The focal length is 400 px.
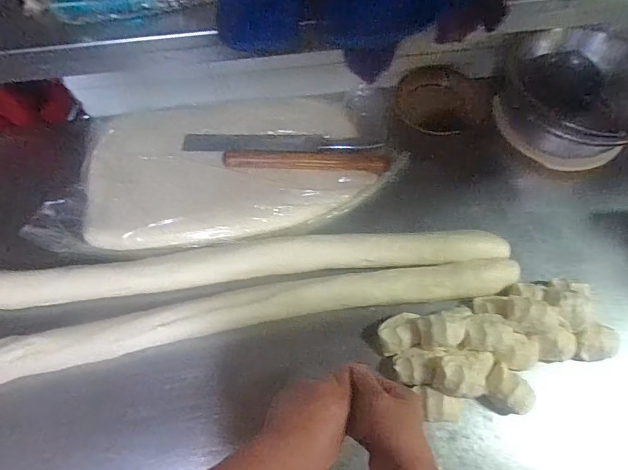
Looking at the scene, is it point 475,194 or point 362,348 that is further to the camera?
point 475,194

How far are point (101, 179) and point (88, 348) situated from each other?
1.018ft

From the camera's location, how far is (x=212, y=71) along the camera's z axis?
2.512 ft

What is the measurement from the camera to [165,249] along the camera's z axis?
69.5 centimetres

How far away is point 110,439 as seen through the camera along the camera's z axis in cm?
59.9

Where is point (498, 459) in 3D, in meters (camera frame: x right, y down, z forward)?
(0.256, 0.312, 0.559)

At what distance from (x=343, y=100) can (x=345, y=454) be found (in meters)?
0.63

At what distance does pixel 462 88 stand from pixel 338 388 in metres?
0.65

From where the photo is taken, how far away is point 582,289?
24.36 inches

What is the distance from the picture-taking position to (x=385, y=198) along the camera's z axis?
29.13 inches

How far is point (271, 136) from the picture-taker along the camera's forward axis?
0.76 m

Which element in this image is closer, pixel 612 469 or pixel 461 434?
pixel 461 434

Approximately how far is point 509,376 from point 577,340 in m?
0.13

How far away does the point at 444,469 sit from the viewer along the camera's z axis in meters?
0.56

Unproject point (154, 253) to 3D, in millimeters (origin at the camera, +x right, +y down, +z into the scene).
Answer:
(-276, 32, 697)

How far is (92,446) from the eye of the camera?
596mm

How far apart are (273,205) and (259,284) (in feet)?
0.46

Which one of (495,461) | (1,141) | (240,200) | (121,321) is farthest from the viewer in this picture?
(1,141)

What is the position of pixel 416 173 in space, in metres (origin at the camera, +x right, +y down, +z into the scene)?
(0.186, -0.111, 0.729)

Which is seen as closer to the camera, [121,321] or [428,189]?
[121,321]

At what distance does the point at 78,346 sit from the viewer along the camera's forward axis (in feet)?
1.96

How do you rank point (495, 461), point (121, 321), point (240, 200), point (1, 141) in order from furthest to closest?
point (1, 141)
point (240, 200)
point (121, 321)
point (495, 461)

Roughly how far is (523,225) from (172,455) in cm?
68.3
